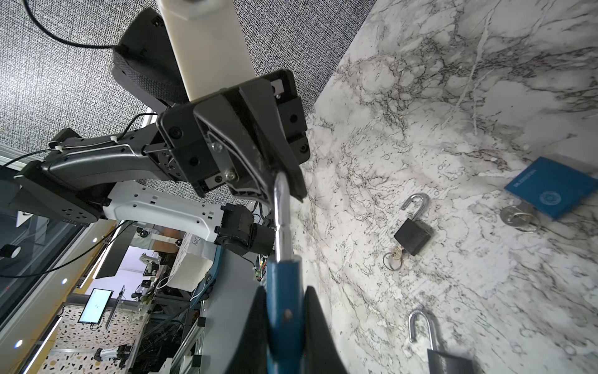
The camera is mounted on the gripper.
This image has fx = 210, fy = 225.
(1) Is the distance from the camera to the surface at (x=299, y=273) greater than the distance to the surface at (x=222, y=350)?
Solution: no
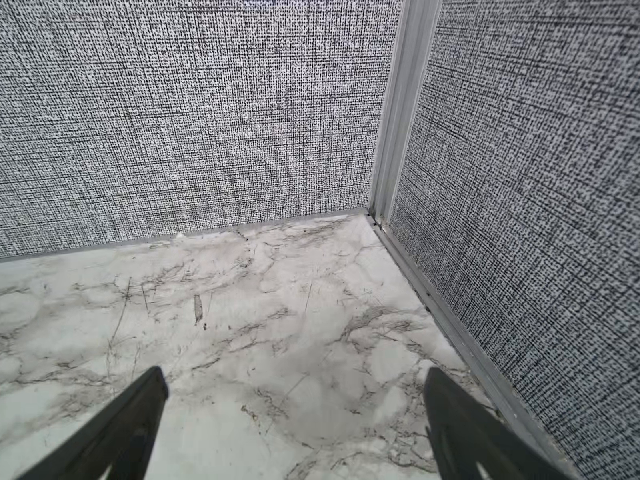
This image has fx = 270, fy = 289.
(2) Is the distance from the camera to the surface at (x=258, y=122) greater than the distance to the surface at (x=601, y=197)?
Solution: yes
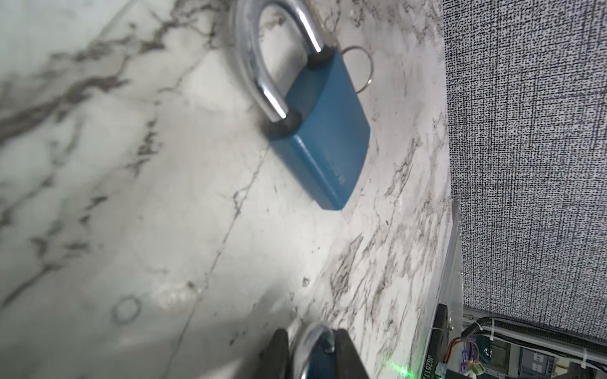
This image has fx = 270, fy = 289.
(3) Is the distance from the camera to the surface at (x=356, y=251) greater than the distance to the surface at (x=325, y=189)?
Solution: yes
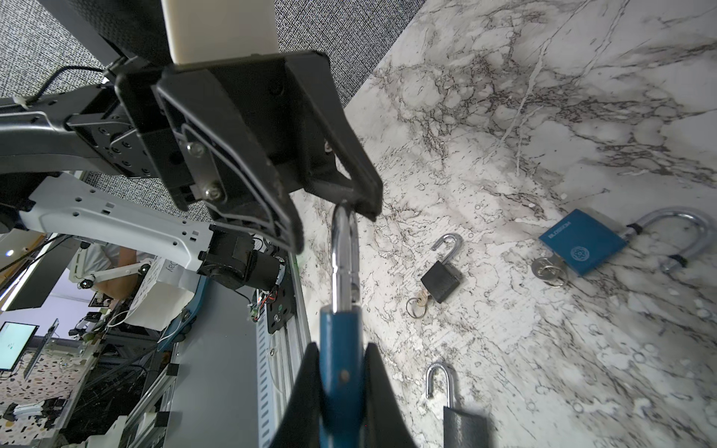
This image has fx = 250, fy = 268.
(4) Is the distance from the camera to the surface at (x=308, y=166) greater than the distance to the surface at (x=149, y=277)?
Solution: no
